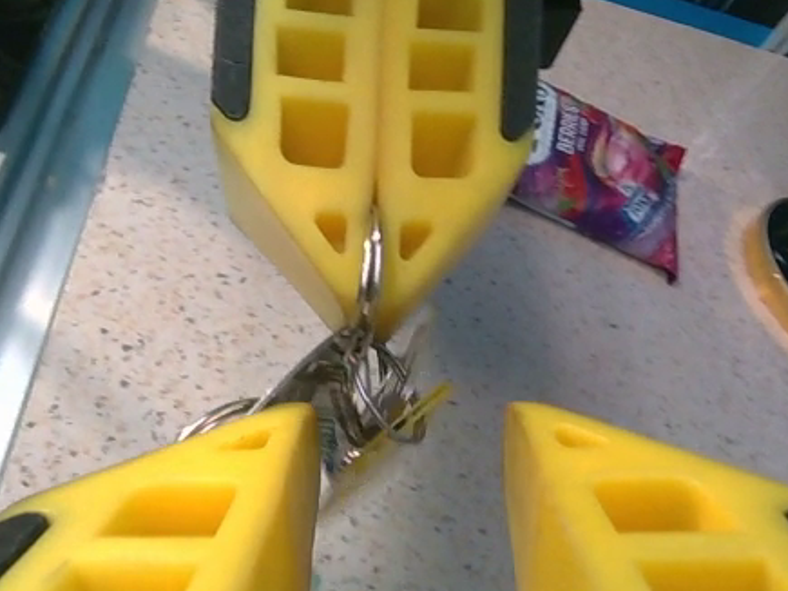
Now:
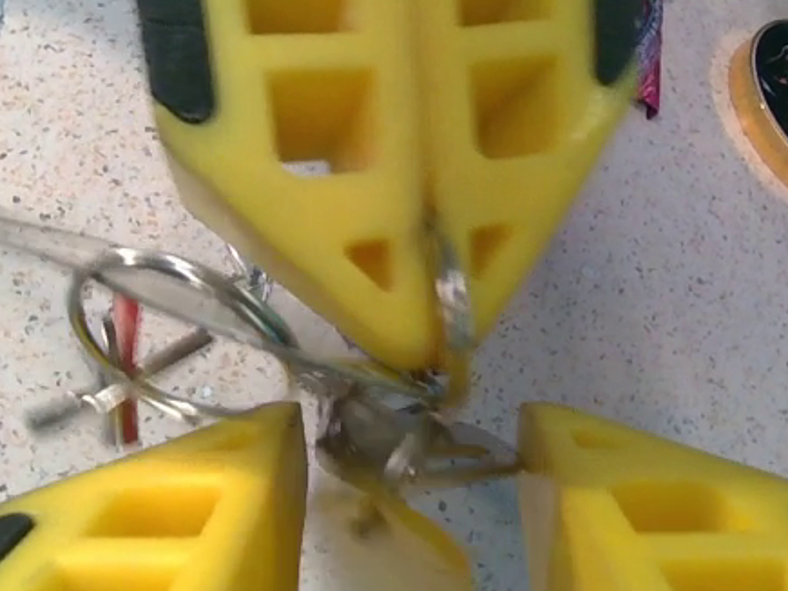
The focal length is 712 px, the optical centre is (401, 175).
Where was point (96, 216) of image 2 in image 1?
[171, 349]
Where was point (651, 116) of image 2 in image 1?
[671, 282]
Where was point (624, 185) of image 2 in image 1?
[649, 345]
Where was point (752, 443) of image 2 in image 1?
out of view
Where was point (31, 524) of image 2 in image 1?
on the gripper
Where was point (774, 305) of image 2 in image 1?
out of view
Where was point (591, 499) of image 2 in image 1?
on the gripper
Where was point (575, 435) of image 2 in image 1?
on the gripper
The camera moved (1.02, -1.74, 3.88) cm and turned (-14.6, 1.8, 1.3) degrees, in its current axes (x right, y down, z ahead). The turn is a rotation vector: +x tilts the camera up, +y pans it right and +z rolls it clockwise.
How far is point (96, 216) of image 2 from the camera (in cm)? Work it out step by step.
Match in image 1: (171, 349)
Lens distortion: small
Without the rotation = (171, 349) rotated by (14.6, -1.8, -1.3) degrees = (155, 170)
Parallax in x = 155 - 96 = 59 px
Pixels from centre = 155 - 401 = -246 px
Depth = (focal length × move right - pixels from centre × move ahead) / parallax = (712 × 1.02 - (-246) × 3.88) / 59 = (726.24 - (-954.48)) / 59 = 1680.72 / 59 = 28.5 cm
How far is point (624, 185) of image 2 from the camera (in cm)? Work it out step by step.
Match in image 1: (649, 345)
Lens distortion: small
Without the rotation = (649, 345) rotated by (14.6, -1.8, -1.3) degrees = (620, 155)
Parallax in y = 155 - 185 = -30 px
Pixels from centre = 155 - 175 = -20 px
Depth = (focal length × move down - pixels from centre × move ahead) / parallax = (712 × (-1.74) - (-20) × 3.88) / (-30) = (-1238.88 - (-77.6)) / (-30) = -1161.28 / (-30) = 38.7 cm
